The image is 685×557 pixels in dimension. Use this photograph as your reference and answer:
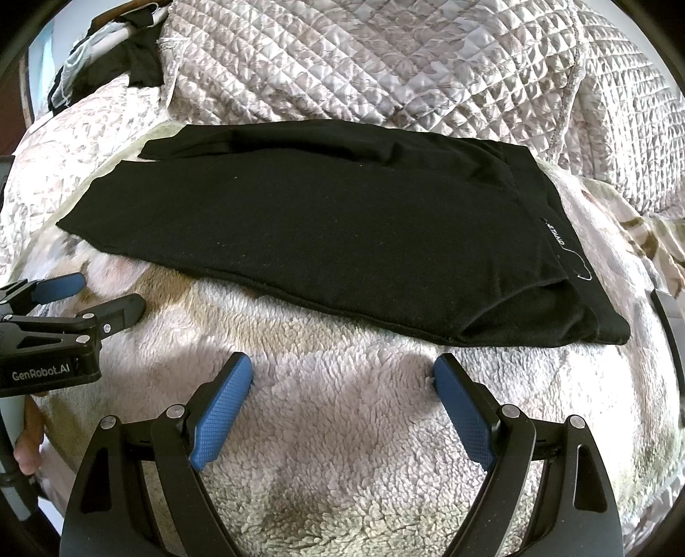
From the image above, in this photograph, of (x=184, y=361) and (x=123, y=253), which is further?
(x=123, y=253)

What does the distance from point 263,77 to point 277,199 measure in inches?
13.81

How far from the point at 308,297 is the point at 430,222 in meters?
0.105

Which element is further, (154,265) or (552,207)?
(552,207)

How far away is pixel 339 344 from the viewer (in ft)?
0.392

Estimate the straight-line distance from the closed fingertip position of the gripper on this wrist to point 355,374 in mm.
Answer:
20

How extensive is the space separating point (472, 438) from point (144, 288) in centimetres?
19.1

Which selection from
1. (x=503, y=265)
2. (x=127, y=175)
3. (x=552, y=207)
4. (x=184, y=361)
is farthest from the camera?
(x=127, y=175)

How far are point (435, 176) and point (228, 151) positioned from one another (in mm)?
244

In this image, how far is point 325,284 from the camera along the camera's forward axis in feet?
0.437

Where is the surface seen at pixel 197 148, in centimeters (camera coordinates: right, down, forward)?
(-19.1, -18.6, 27.7)

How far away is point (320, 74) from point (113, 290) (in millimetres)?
431

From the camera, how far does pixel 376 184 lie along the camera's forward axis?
0.212 metres

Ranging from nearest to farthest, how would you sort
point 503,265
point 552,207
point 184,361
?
point 184,361 < point 503,265 < point 552,207

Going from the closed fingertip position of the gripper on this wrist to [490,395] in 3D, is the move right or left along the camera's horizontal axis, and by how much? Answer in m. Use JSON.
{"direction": "right", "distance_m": 0.052}

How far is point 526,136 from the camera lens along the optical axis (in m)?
0.324

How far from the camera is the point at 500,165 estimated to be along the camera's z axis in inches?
9.42

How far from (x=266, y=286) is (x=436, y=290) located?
8.8cm

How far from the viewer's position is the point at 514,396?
9.7 cm

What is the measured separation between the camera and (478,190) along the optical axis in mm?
211

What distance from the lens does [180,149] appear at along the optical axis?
28.9 cm

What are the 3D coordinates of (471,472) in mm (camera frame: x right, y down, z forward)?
(53, 75, 77)

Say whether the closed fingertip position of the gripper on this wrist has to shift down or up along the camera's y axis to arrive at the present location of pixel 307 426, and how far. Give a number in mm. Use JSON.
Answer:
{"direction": "down", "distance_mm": 19}

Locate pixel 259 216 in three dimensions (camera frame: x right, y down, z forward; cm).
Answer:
(-5.7, -5.0, 17.5)

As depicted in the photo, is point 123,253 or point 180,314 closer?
point 180,314

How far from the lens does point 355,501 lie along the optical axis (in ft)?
0.243

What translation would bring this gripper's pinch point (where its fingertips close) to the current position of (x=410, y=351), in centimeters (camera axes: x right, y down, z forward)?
(3.2, -0.7, -1.3)
